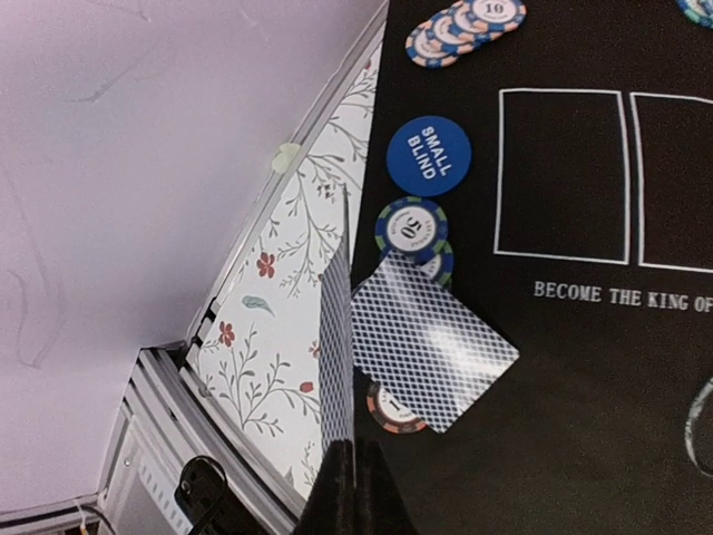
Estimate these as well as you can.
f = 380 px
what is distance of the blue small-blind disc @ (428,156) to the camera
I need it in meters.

0.204 meters from the camera.

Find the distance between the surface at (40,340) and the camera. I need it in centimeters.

23.0 centimeters.

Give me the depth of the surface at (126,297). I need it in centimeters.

Maybe 28.2 centimeters.

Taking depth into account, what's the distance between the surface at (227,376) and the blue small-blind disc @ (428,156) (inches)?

Roughly 8.2 inches in a straight line.

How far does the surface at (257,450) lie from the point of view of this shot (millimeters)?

Around 249 millimeters.

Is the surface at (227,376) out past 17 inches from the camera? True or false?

False

